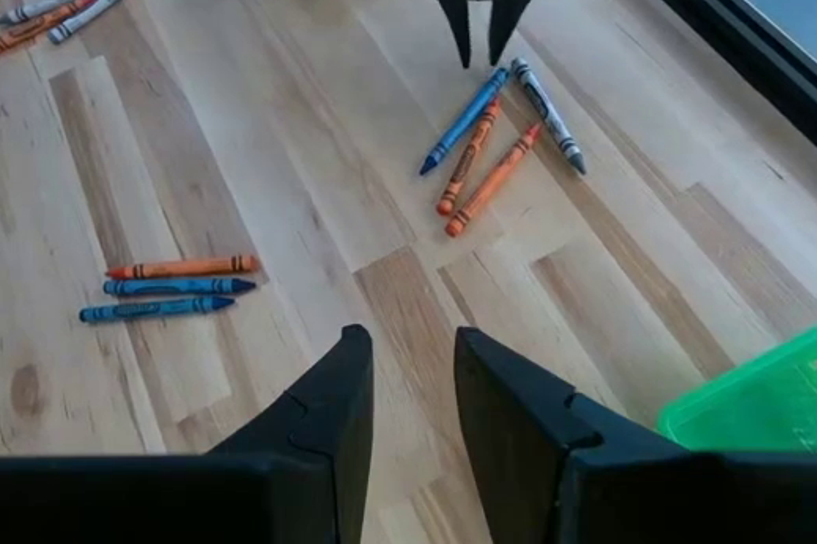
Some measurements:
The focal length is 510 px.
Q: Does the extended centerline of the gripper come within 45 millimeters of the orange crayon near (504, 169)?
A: No
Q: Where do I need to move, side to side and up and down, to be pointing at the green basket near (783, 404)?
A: Right: 192 millimeters / down: 98 millimeters
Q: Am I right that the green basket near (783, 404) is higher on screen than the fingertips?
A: No
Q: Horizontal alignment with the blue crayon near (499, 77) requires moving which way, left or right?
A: Right
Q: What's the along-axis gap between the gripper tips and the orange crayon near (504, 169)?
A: 208 millimeters
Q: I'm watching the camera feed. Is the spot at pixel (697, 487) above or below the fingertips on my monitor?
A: Below
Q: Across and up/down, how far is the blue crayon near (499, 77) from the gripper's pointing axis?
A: Right: 71 millimeters / up: 51 millimeters
